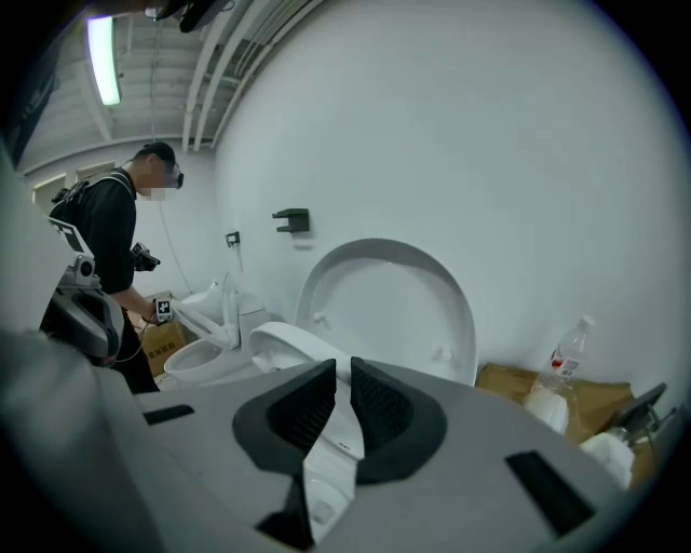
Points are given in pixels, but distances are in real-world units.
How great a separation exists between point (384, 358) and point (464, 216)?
14.40 inches

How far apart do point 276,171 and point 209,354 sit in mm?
1172

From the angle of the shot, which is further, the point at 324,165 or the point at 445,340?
the point at 324,165

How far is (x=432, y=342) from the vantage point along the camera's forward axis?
8.97 inches

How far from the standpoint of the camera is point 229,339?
2.717 feet

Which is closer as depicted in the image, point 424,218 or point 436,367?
point 436,367

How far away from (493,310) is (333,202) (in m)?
0.612

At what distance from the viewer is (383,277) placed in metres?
0.272

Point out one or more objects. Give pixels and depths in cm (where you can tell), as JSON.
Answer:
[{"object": "clear plastic bottle", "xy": [568, 352]}, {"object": "toilet seat", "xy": [282, 344]}, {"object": "lid", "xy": [389, 313], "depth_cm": 27.0}, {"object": "wall", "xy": [518, 163]}]

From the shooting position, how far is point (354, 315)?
0.310 m

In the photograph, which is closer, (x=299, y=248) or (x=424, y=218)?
(x=424, y=218)

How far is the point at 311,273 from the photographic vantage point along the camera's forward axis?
32.2 cm

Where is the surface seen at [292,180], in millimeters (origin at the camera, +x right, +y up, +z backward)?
(-257, 479, -706)

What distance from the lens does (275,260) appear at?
979 millimetres

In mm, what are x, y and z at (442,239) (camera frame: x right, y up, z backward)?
(248, 102, -375)

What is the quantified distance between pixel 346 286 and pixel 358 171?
0.406 metres

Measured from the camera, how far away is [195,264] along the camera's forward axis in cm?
183.2

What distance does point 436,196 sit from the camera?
35.6 centimetres
